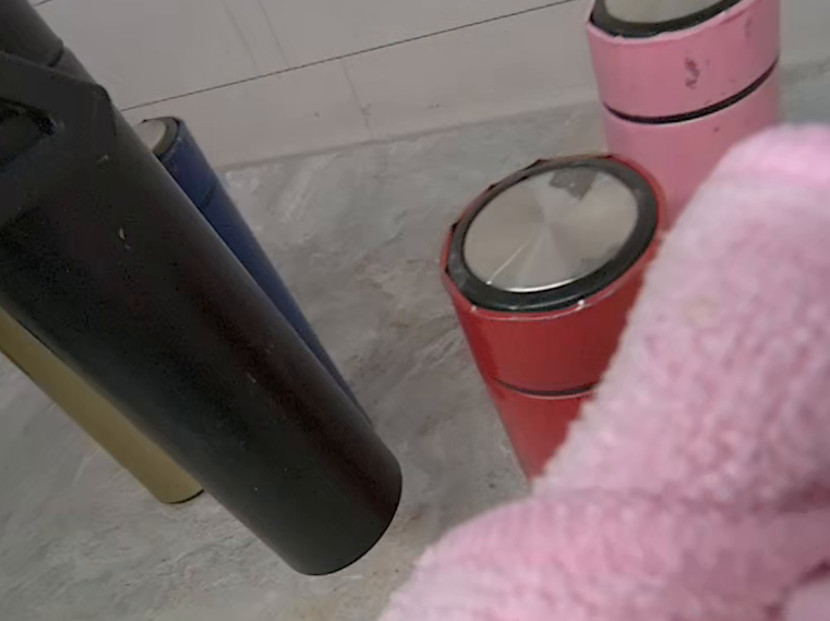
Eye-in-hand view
Question: Please check if the thermos lid at 549,238's width goes beyond 3 centimeters.
Answer: Yes

Question: From where this photo was taken, how far away is the thermos lid at 549,238? Answer in a sentence.
Answer: I'd say 20.2 centimeters.

